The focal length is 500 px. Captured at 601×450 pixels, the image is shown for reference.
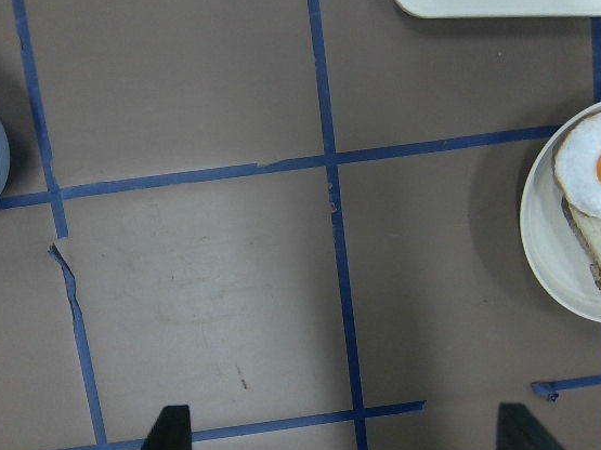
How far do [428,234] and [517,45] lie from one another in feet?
0.585

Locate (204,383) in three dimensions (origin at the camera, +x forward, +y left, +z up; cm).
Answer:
(45.9, 8.9, -14.6)

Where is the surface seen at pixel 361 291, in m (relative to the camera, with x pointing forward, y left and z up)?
(0.455, -0.055, -0.061)

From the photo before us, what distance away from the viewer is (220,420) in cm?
46.4

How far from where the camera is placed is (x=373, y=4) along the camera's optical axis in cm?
42.7

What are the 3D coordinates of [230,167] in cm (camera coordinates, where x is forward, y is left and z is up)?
(43.8, 6.1, 5.0)

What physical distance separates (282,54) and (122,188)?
0.586 feet

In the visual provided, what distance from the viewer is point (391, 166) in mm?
443

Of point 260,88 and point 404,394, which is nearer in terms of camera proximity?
point 260,88

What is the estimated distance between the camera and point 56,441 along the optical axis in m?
0.460

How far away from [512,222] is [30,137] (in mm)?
427

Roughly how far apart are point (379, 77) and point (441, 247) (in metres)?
0.160

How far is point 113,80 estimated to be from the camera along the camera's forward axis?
42.6cm

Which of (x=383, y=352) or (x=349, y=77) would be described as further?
(x=383, y=352)

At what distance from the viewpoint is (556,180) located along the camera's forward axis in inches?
17.02

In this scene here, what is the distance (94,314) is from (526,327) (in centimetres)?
39.5

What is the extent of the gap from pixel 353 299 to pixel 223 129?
0.623 feet

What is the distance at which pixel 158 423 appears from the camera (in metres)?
0.133

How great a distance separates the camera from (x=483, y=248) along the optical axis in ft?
1.493

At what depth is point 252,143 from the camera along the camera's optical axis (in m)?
0.436

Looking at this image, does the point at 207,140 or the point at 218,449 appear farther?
the point at 218,449
